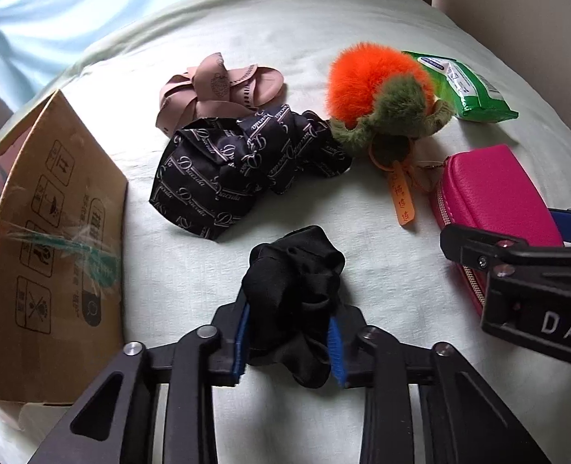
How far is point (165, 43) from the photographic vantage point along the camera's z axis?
0.292 meters

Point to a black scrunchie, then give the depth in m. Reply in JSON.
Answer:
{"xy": [293, 278], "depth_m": 0.097}

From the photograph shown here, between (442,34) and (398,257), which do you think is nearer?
(398,257)

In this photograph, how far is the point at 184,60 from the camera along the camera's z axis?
9.59 inches

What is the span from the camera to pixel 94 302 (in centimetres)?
10.3

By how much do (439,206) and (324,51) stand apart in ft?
0.685

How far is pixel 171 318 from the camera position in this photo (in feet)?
0.398

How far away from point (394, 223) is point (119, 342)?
17.4 cm

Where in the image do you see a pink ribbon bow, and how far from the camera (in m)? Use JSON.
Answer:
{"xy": [216, 89], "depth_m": 0.158}

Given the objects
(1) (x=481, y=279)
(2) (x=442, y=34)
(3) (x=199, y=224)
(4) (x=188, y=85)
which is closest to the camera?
(1) (x=481, y=279)

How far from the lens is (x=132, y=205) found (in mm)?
158

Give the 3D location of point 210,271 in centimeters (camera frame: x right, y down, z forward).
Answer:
(-4.1, 2.2, 13.1)

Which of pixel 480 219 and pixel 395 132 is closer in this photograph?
pixel 480 219

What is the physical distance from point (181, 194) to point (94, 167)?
7.1 cm

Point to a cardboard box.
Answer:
[53, 249]

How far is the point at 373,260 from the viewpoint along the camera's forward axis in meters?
0.123

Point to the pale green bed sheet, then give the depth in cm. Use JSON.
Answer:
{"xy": [370, 22], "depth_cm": 25.3}

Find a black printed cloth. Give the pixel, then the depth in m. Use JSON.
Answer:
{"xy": [232, 172], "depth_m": 0.122}

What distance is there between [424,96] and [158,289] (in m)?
0.174

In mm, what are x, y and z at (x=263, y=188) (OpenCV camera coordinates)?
(-12, -24, 136)

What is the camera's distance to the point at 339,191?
0.142 m

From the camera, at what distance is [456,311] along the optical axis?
0.342 ft
